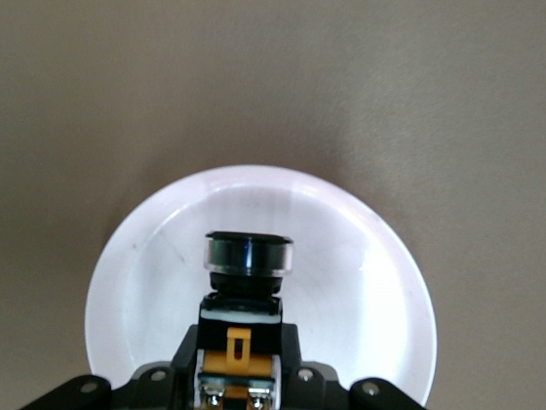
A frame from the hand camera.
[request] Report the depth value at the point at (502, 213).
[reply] ~0.191 meters
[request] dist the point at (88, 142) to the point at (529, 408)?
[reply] ~0.282 meters
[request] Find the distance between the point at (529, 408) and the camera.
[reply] ~0.201 meters
